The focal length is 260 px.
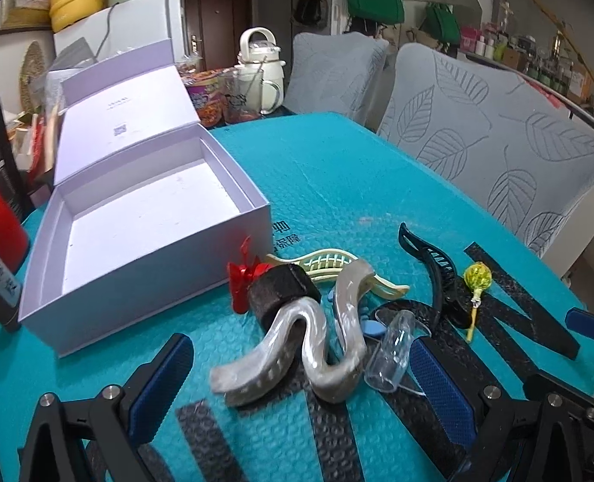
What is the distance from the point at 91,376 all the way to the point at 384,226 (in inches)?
11.71

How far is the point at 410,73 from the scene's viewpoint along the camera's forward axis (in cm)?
41.0

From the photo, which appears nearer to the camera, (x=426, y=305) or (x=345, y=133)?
(x=426, y=305)

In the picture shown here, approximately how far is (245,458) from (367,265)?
0.484 feet

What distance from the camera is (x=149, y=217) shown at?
26.0 cm

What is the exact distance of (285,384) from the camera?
0.484 ft

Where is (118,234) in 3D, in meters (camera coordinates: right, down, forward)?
(-0.197, -0.011, 0.243)

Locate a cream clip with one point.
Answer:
(334,264)

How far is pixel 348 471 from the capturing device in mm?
106

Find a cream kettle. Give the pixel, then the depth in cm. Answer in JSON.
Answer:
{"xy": [261, 68], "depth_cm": 44.4}

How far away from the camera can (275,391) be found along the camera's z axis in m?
0.144

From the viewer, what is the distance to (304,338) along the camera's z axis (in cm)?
15.2

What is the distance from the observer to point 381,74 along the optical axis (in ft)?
1.834

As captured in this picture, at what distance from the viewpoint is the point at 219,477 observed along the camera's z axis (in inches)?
3.98

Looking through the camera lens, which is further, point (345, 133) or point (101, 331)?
point (345, 133)

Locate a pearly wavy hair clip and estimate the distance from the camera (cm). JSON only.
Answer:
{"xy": [312, 350], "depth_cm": 13.1}

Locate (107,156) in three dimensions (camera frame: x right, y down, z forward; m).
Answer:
(-0.244, -0.115, 0.263)

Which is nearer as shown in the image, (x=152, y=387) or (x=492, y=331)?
(x=152, y=387)

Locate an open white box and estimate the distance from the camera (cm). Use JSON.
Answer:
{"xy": [145, 223], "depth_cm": 25.4}

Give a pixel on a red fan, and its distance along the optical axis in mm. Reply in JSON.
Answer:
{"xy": [239, 279], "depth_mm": 167}

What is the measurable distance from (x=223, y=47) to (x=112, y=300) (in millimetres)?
3953

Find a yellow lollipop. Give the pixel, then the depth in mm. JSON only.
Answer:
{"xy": [477, 282], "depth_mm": 182}

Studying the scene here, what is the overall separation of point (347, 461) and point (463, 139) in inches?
19.07
